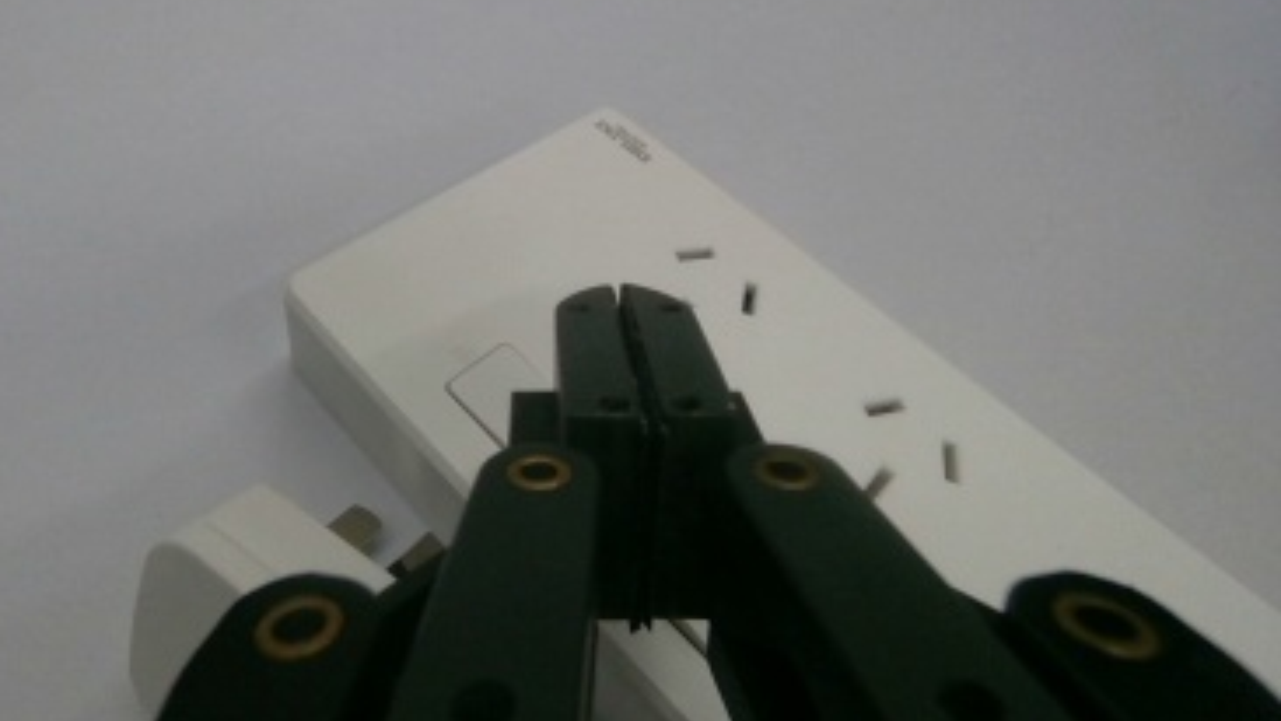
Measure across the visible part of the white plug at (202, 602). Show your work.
Physical size ≈ 3.1 cm
Endpoints: (129, 644), (330, 530)
Size in pixels = √((330 − 129)² + (644 − 530)²) = 231 px
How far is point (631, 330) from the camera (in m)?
0.096
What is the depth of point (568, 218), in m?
0.148
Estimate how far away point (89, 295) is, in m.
0.149
